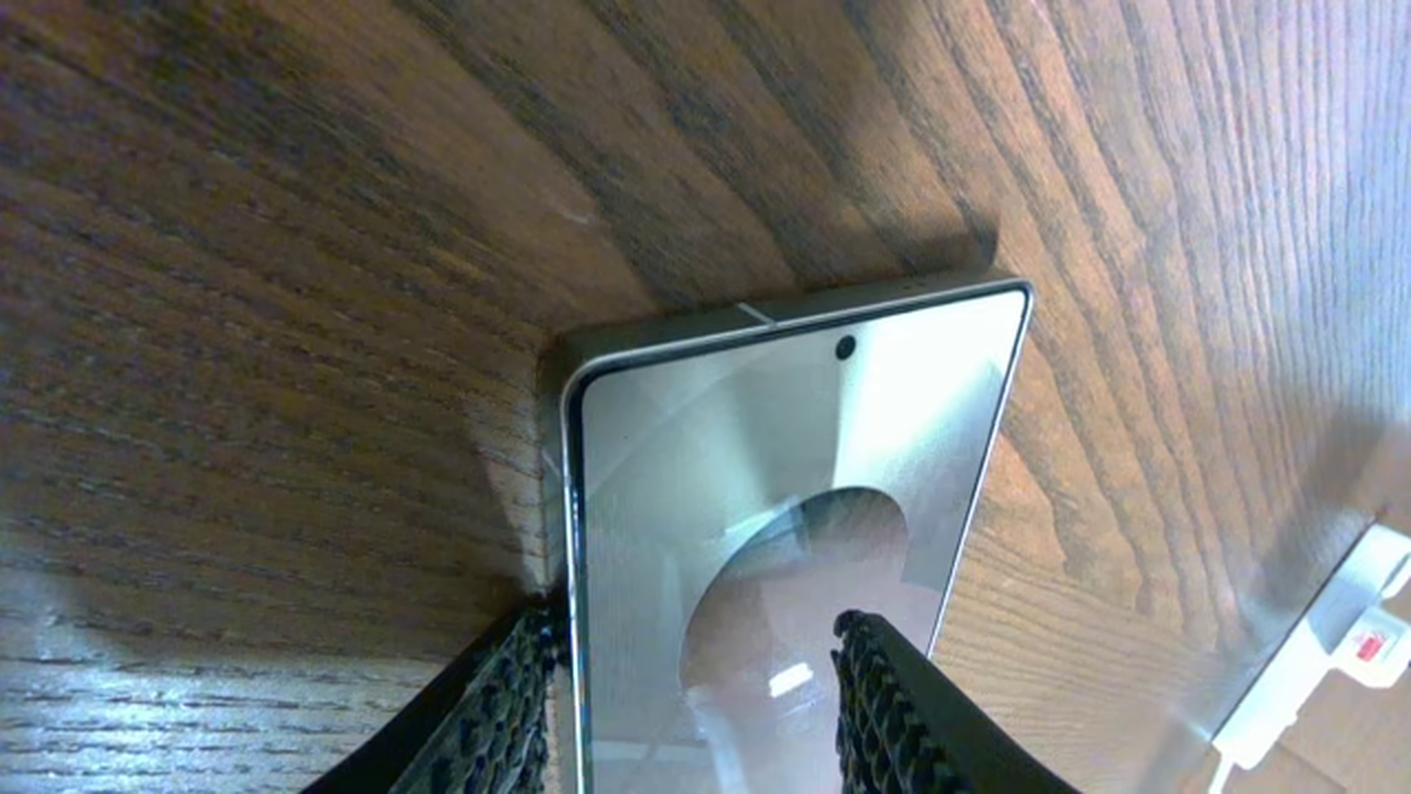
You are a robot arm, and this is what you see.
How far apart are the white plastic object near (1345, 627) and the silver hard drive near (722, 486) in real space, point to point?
650 mm

